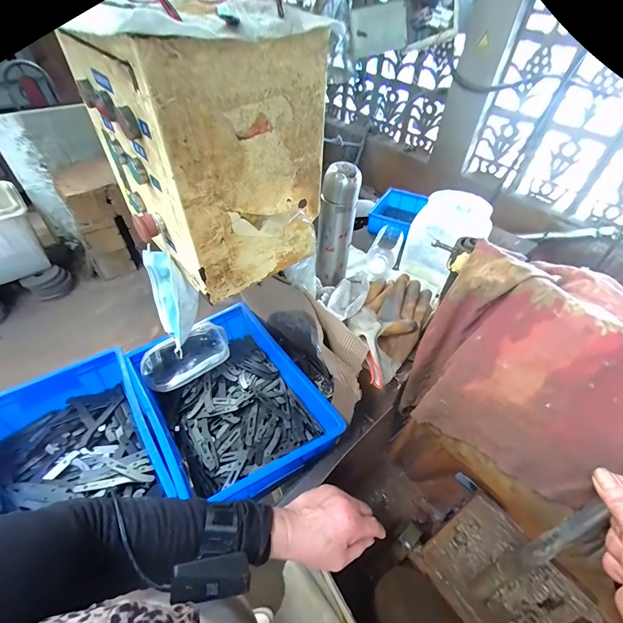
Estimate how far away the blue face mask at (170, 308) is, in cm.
52.4
